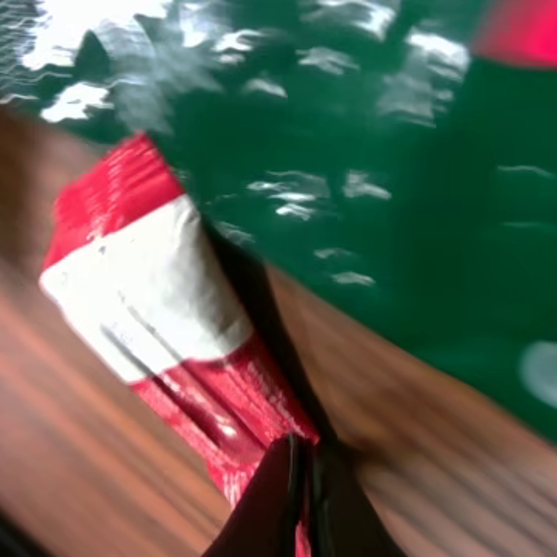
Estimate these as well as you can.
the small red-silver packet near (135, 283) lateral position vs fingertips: left by 3cm
